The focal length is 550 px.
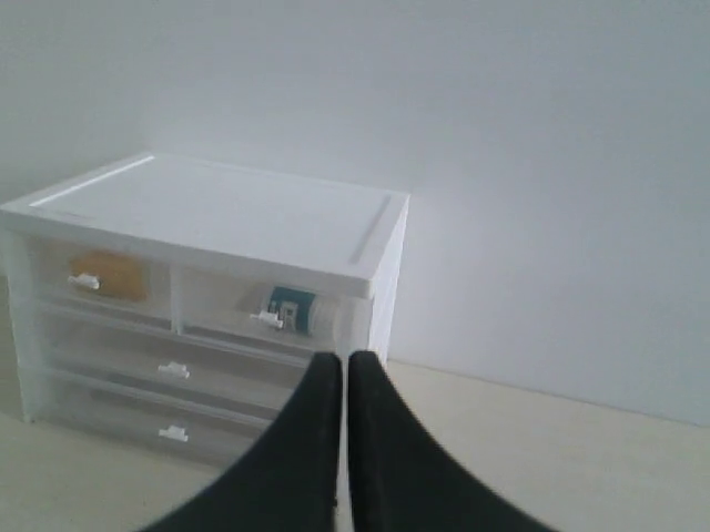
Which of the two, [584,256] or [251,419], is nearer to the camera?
[251,419]

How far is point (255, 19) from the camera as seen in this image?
0.629 metres

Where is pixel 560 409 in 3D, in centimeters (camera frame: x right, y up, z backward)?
(26.3, -21.0, -69.8)

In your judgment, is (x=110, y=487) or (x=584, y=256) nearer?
(x=110, y=487)

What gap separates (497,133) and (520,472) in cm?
37.1

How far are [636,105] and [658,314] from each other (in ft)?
0.816

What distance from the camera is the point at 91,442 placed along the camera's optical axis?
1.866 feet

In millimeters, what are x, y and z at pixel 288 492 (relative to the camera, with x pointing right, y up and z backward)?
(-8, -30, -66)

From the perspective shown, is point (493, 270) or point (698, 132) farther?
point (493, 270)

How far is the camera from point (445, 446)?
2.019 ft

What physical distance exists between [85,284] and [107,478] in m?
0.188

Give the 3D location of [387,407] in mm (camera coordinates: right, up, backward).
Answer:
(6, -27, -90)

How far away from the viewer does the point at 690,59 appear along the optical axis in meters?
0.553

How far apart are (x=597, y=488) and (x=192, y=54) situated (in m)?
0.665

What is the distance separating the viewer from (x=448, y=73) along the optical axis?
0.606 m

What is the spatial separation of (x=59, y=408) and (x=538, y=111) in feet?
2.004

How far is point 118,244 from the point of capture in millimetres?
482

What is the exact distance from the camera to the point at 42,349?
564 millimetres

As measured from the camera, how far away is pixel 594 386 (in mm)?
703

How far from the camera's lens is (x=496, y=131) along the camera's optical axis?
618 millimetres

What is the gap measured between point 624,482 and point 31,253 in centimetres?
64.8
